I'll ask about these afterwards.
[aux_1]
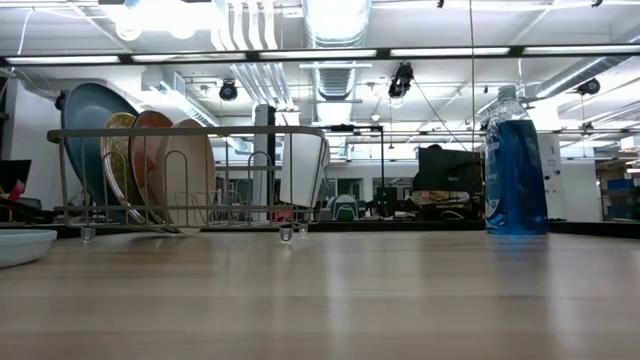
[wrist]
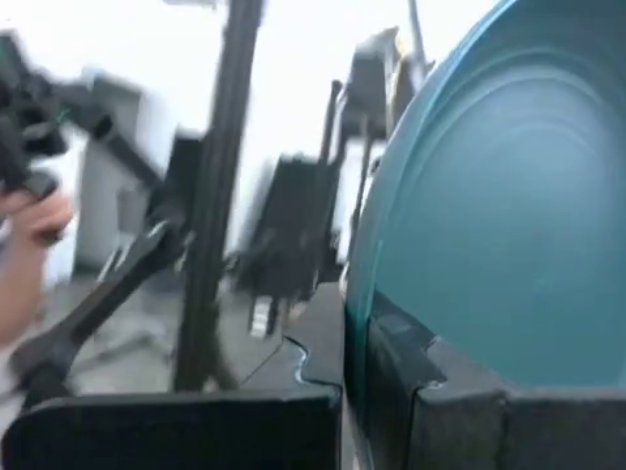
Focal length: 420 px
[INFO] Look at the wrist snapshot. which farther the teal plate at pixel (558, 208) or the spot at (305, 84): spot at (305, 84)
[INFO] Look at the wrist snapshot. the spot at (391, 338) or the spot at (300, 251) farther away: spot at (300, 251)
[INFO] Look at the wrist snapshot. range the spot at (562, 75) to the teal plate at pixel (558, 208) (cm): 4.6
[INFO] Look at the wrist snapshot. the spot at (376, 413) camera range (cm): 7.8
